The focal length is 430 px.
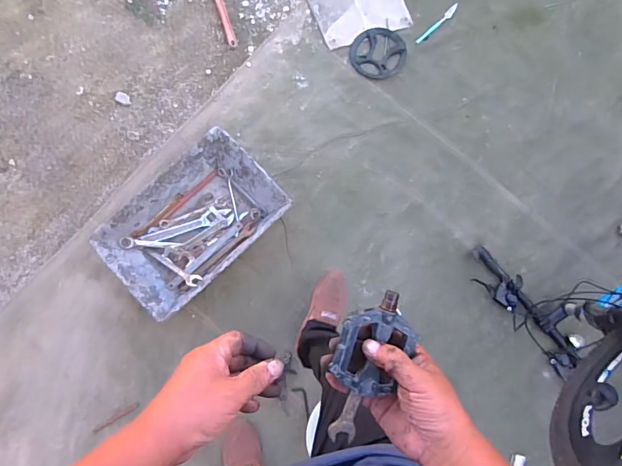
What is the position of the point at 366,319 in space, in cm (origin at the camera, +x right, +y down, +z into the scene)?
(5.3, 8.2, 40.6)

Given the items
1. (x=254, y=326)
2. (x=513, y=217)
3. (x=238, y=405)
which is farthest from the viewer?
(x=513, y=217)

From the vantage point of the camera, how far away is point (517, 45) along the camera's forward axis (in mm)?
1442

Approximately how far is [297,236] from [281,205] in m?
0.114

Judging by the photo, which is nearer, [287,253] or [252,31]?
[287,253]

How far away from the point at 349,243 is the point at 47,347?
3.005 ft

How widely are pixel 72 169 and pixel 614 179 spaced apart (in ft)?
5.627

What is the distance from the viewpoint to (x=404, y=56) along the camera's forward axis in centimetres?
138.3

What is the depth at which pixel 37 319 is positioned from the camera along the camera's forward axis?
123.5cm

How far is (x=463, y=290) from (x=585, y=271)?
40.3cm

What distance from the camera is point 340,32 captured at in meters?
1.390

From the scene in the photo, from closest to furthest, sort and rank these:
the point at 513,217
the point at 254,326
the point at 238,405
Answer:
the point at 238,405, the point at 254,326, the point at 513,217

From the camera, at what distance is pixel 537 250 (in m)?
1.345

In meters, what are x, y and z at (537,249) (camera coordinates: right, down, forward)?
(0.711, 0.052, 1.345)

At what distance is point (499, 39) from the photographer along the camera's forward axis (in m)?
1.438

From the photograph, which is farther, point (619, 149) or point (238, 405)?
point (619, 149)

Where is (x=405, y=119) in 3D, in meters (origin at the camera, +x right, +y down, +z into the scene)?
(0.302, -0.362, 1.375)

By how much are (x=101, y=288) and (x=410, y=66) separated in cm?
116.7

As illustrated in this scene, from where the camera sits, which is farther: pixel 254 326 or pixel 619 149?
pixel 619 149

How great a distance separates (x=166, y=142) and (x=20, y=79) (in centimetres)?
47.1

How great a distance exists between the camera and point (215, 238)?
4.120 ft

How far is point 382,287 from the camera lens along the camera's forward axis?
126.7cm

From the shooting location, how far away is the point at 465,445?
37.1 cm
